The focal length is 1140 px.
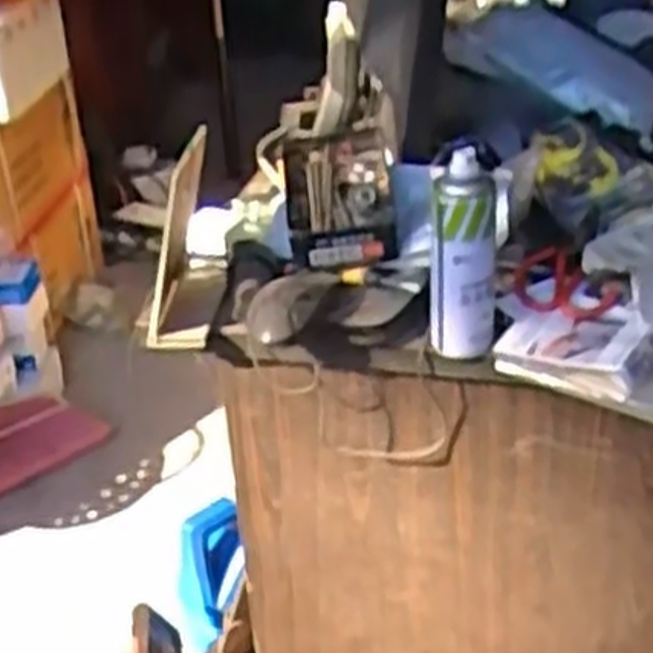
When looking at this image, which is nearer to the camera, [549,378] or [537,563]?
[549,378]

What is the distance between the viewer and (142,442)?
205.6 centimetres

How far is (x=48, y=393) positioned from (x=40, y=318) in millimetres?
150

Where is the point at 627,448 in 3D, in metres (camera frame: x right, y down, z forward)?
(0.261, 0.106, 0.976)

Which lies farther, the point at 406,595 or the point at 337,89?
the point at 337,89

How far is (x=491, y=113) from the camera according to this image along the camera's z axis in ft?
4.160

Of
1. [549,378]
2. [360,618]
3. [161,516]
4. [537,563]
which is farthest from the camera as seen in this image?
[161,516]

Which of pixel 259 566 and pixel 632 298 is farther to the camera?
pixel 259 566

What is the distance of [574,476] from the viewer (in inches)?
39.92

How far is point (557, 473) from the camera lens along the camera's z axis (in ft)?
3.340

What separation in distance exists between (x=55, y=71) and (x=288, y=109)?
884 mm

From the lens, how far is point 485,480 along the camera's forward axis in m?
1.048

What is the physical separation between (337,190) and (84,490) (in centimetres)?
114.1

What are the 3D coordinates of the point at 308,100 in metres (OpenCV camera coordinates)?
(-0.020, -0.255, 1.313)

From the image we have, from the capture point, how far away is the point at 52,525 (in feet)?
6.464

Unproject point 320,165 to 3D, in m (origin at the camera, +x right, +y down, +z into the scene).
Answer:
(-0.005, -0.143, 1.036)

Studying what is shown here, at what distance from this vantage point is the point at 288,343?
950 millimetres

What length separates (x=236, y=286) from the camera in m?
0.991

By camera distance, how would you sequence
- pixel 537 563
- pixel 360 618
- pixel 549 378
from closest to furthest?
1. pixel 549 378
2. pixel 537 563
3. pixel 360 618

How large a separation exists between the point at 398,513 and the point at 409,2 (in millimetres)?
468

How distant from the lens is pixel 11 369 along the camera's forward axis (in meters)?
2.118

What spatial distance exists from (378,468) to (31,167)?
1.313m

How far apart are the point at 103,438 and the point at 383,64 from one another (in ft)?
3.833
